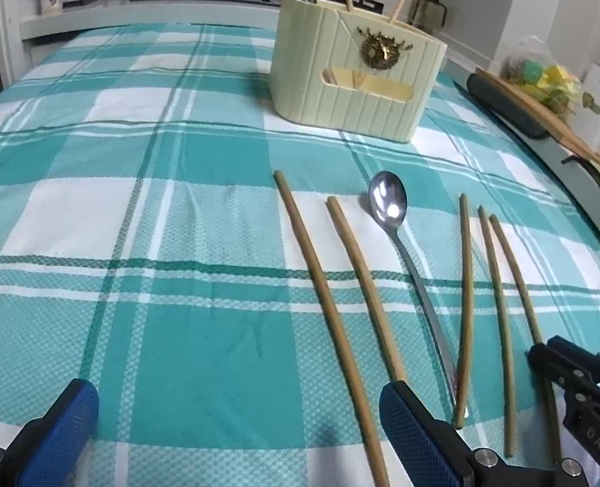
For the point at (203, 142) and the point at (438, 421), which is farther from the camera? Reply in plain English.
I'd go with the point at (203, 142).
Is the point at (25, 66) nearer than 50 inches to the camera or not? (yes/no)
Yes.
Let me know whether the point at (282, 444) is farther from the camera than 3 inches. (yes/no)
Yes.
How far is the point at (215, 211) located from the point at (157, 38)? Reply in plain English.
Straight line: 20.2 inches.
